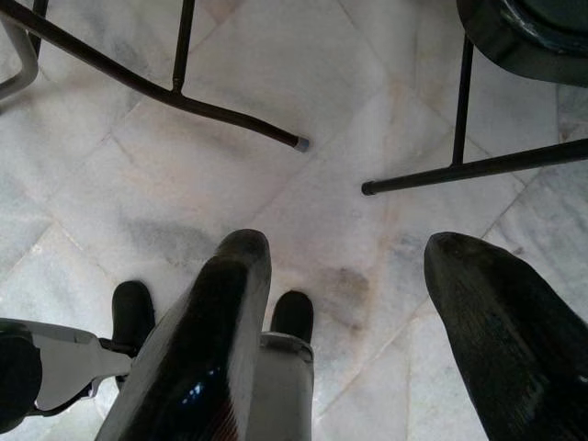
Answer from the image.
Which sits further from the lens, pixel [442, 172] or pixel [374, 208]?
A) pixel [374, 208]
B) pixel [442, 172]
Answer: A
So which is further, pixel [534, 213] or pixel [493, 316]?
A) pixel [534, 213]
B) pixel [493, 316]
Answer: A
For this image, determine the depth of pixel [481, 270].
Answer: 3 in
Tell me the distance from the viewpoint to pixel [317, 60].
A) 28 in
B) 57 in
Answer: A
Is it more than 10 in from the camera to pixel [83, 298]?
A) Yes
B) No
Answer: A
